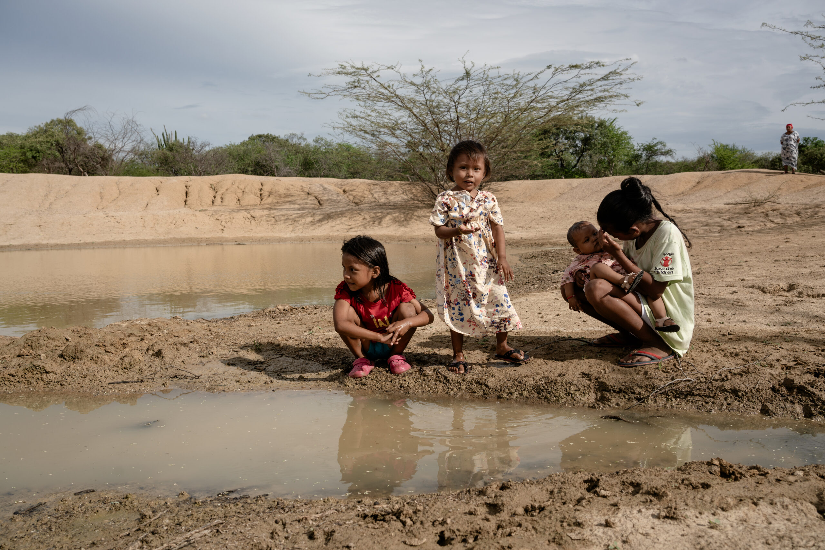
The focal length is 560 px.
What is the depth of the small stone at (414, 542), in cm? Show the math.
Edge pixels: (402, 542), (425, 542)
Actual span ~ 7.2 cm
Span in the image = 425 - 402 = 23 px
Depth = focal length * actual span / span in the image = 560 * 7.2 / 23 = 175.3 cm
